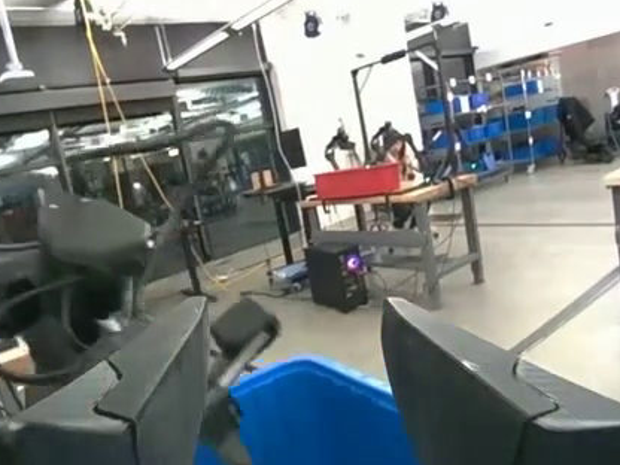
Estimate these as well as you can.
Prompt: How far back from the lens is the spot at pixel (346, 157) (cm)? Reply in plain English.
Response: Along the camera's viewing axis, the spot at pixel (346, 157) is 443.8 cm out.

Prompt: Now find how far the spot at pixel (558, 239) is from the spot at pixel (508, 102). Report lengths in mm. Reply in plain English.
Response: From the spot at pixel (508, 102) to the spot at pixel (558, 239) it is 2276 mm.

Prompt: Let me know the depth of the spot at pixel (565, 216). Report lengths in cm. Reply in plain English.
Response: The range from the camera to the spot at pixel (565, 216) is 528.8 cm.

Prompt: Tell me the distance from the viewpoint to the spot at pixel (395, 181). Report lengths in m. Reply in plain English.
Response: The range from the camera to the spot at pixel (395, 181) is 3.580 m.

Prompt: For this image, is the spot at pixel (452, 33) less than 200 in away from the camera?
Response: no

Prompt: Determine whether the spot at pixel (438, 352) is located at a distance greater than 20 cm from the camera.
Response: no

